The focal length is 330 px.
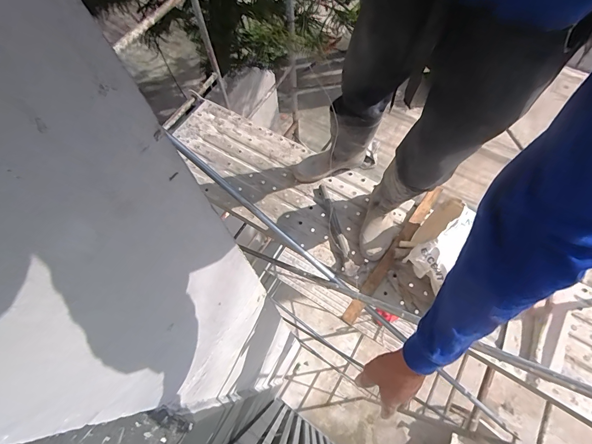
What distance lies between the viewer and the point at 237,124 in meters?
1.357

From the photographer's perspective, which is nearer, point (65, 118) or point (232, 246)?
point (65, 118)

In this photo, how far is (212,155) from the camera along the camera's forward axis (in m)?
1.299

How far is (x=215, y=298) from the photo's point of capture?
755mm

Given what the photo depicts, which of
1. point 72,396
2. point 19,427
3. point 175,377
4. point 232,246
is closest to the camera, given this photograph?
point 19,427

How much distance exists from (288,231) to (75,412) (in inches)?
29.73

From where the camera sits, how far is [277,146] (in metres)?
1.294

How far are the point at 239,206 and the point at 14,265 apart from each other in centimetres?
88.6

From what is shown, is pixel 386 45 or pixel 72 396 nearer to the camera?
pixel 72 396

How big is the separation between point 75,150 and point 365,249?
902 millimetres

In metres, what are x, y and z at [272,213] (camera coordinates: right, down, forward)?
(-0.084, -0.031, 1.179)

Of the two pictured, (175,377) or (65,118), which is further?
(175,377)

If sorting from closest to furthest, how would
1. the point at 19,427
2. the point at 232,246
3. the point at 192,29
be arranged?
1. the point at 19,427
2. the point at 232,246
3. the point at 192,29

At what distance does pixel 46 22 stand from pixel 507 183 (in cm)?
39.8

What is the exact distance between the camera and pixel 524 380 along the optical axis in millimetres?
941

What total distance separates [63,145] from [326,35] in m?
1.916

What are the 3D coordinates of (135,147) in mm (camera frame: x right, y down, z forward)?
(-164, -77, 339)

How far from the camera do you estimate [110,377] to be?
542mm

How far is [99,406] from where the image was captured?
1.851 feet

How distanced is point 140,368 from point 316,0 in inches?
85.67

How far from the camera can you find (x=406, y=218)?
44.98 inches

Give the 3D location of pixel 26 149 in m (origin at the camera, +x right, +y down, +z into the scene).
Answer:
(-0.203, -0.055, 0.250)

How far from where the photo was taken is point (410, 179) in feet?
2.316
